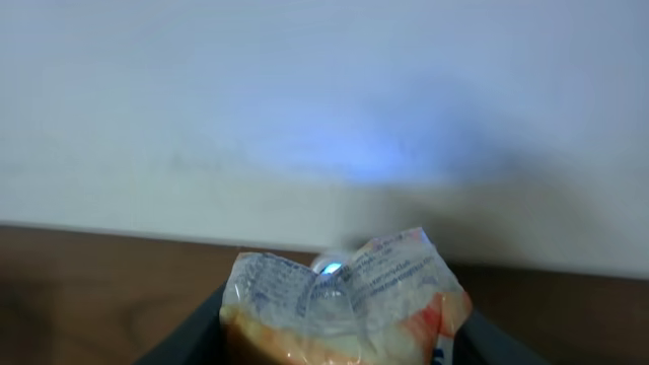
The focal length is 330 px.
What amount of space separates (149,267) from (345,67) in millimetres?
377

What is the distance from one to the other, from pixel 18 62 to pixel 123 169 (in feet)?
0.39

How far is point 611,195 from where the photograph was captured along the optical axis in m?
0.21

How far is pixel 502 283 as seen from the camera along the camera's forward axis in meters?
0.32

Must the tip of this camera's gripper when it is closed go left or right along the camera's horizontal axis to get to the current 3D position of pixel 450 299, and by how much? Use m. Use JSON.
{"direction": "right", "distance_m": 0.027}

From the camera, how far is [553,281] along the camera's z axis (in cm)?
30.7

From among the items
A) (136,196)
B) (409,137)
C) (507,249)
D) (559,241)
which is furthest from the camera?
(136,196)

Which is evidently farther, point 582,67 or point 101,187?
point 101,187

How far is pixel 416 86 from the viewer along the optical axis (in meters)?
0.18

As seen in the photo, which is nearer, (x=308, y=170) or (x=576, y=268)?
(x=308, y=170)

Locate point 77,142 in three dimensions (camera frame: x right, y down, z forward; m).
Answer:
(-0.232, -0.037, 0.309)

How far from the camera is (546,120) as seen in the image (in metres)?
0.18

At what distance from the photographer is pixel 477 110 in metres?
0.19

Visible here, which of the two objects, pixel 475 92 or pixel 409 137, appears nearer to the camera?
pixel 475 92

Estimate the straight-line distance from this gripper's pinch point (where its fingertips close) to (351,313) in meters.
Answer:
0.03

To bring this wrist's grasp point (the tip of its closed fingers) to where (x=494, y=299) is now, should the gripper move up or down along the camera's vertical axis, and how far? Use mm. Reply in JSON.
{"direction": "down", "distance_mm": 77}

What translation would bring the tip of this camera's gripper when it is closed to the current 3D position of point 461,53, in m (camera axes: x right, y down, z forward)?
(0.071, -0.099, 0.069)

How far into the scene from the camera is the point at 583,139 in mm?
185

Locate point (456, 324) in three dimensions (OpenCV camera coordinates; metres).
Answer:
(0.026, 0.028, 0.064)

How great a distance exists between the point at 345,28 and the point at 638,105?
0.15m

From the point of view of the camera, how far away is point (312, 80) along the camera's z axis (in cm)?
19.7

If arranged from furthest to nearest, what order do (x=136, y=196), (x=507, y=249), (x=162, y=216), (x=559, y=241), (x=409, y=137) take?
(x=162, y=216)
(x=136, y=196)
(x=507, y=249)
(x=559, y=241)
(x=409, y=137)

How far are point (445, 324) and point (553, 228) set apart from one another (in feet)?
0.79

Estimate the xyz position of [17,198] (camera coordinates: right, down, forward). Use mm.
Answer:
(-424, 24, 454)

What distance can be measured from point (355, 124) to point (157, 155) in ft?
0.62

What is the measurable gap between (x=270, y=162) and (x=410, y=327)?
8.45 inches

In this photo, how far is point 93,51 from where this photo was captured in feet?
0.71
